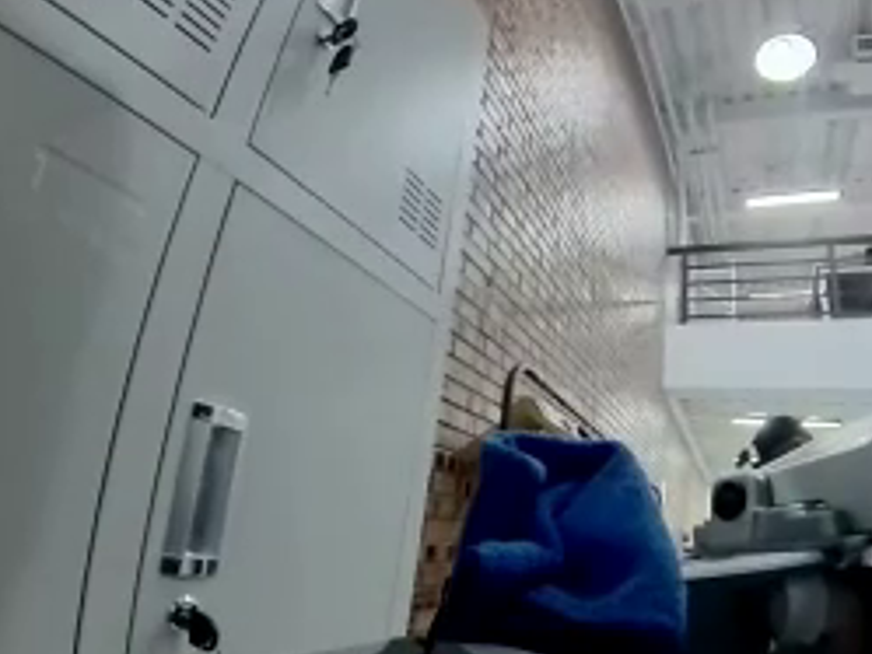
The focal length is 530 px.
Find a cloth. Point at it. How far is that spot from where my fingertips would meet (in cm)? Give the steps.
Where the fingertips would meet: pixel (461, 634), depth ~ 11.0 cm
Cloth: pixel (576, 536), depth ~ 12.6 cm
Ahead = object depth - fingertip depth = 12.6 - 11.0 = 1.6 cm
Right of the fingertips ~ 3.0 cm
Down from the fingertips ~ -1.7 cm
Total distance = sqrt(ahead**2 + right**2 + down**2) = sqrt(1.6**2 + 3.0**2 + (-1.7)**2) = 3.8 cm
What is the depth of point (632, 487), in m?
0.139
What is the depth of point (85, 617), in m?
0.241
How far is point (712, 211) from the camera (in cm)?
522.4
